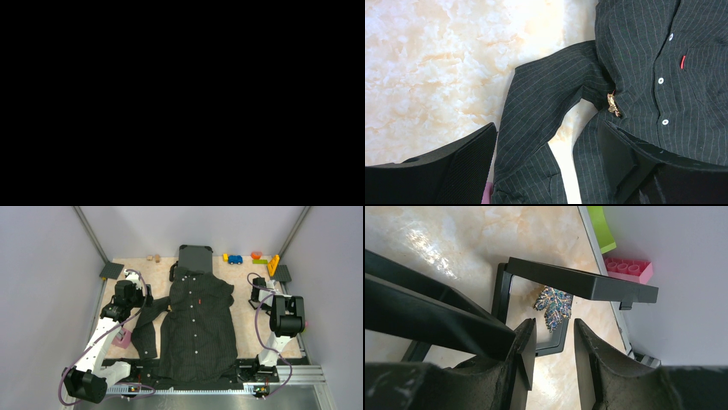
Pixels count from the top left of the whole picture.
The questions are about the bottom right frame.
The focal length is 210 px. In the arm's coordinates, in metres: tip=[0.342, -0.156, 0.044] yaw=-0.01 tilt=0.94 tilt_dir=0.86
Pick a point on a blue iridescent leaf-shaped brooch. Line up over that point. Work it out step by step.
Blue iridescent leaf-shaped brooch: pixel (553, 305)
Going straight down, the gripper lands at: (540, 317)
Offset right in the image ~ 0.011 m
Offset up in the image ~ 0.008 m
Image right, in the arm's axes = (cos(yaw), sin(yaw)) = (cos(-0.01), sin(-0.01)) = (1.000, -0.010)
Image up, in the arm's axes = (-sin(yaw), cos(yaw)) = (0.010, 1.000)
Move = offset right * image right + offset up * image up = 0.011 * (1.000, -0.010) + 0.008 * (0.010, 1.000) = (0.011, 0.008) m
New position = tip + move = (0.342, -0.156) + (0.011, 0.008) = (0.353, -0.148) m
Distance to move = sqrt(0.011**2 + 0.008**2) = 0.014 m
Lined up to begin with (within 0.02 m)? 0.014 < 0.02, so yes
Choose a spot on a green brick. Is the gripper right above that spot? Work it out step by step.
Green brick: pixel (599, 218)
Going straight down, the gripper lands at: (540, 317)
Offset right in the image ~ 0.121 m
Offset up in the image ~ 0.088 m
Image right, in the arm's axes = (cos(yaw), sin(yaw)) = (cos(-0.01), sin(-0.01)) = (1.000, -0.010)
Image up, in the arm's axes = (-sin(yaw), cos(yaw)) = (0.010, 1.000)
Move = offset right * image right + offset up * image up = 0.121 * (1.000, -0.010) + 0.088 * (0.010, 1.000) = (0.122, 0.087) m
New position = tip + move = (0.342, -0.156) + (0.122, 0.087) = (0.464, -0.069) m
Distance to move = sqrt(0.122**2 + 0.087**2) = 0.150 m
Lined up (within 0.02 m)? 0.150 >= 0.02, so no
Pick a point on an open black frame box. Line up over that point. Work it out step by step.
Open black frame box: pixel (581, 279)
Going straight down, the gripper lands at: (540, 317)
Offset right in the image ~ -0.027 m, after correcting for the viewing angle (in raw pixels, the point is right of the landing spot)
Offset up in the image ~ 0.039 m
Image right, in the arm's axes = (cos(yaw), sin(yaw)) = (cos(-0.01), sin(-0.01)) = (1.000, -0.010)
Image up, in the arm's axes = (-sin(yaw), cos(yaw)) = (0.010, 1.000)
Move = offset right * image right + offset up * image up = -0.027 * (1.000, -0.010) + 0.039 * (0.010, 1.000) = (-0.027, 0.039) m
New position = tip + move = (0.342, -0.156) + (-0.027, 0.039) = (0.315, -0.117) m
Distance to move = sqrt((-0.027)**2 + 0.039**2) = 0.047 m
Lined up to begin with (within 0.02 m)? 0.047 >= 0.02, so no
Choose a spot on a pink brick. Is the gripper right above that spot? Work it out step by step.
Pink brick: pixel (628, 267)
Going straight down, the gripper lands at: (540, 317)
Offset right in the image ~ 0.164 m
Offset up in the image ~ 0.029 m
Image right, in the arm's axes = (cos(yaw), sin(yaw)) = (cos(-0.01), sin(-0.01)) = (1.000, -0.010)
Image up, in the arm's axes = (-sin(yaw), cos(yaw)) = (0.010, 1.000)
Move = offset right * image right + offset up * image up = 0.164 * (1.000, -0.010) + 0.029 * (0.010, 1.000) = (0.164, 0.027) m
New position = tip + move = (0.342, -0.156) + (0.164, 0.027) = (0.506, -0.129) m
Distance to move = sqrt(0.164**2 + 0.027**2) = 0.166 m
Lined up (within 0.02 m)? 0.166 >= 0.02, so no
